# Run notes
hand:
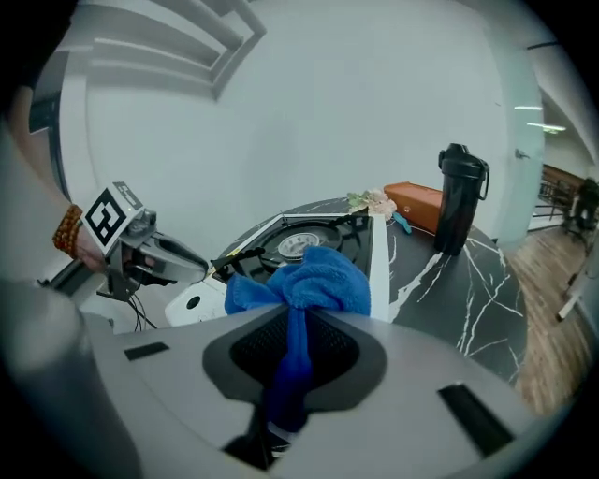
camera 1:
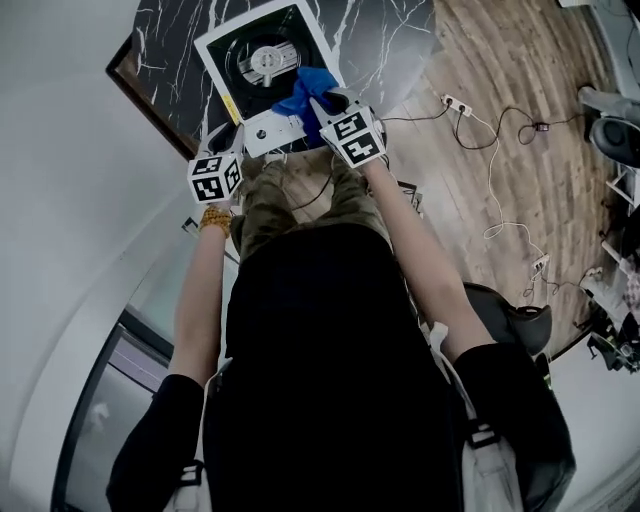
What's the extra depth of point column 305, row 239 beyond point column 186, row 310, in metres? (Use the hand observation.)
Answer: 0.097 meters
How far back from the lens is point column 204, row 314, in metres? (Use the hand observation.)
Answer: 0.131 meters
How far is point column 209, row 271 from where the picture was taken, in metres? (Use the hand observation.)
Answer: 0.211 meters
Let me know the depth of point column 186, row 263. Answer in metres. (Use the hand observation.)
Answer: 0.170 meters
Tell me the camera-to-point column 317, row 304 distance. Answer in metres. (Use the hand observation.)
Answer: 0.099 meters
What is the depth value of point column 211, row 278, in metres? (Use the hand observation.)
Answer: 0.194 meters
